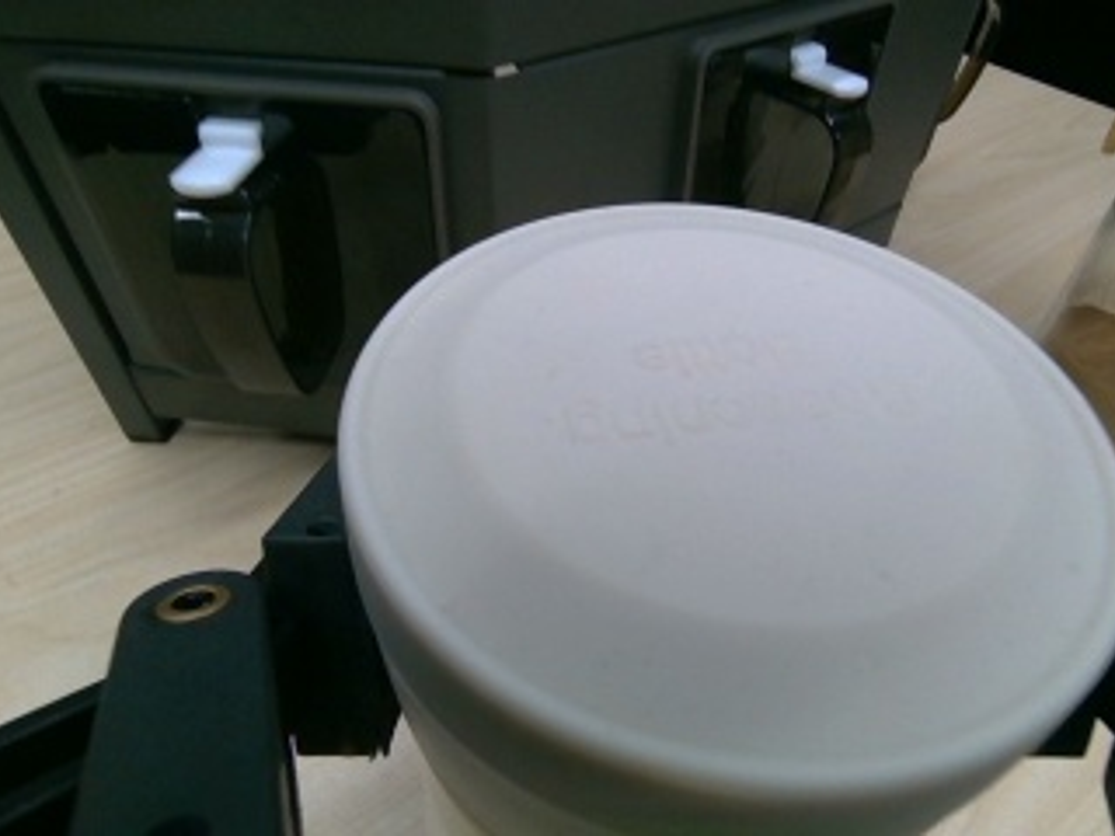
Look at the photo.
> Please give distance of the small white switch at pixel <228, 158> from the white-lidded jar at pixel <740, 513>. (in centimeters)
13.6 centimeters.
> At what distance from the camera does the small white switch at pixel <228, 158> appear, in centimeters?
15.2 centimeters.
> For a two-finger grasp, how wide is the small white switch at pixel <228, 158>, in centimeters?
1.4 centimeters.
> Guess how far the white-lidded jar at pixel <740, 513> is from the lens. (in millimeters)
68 millimeters.
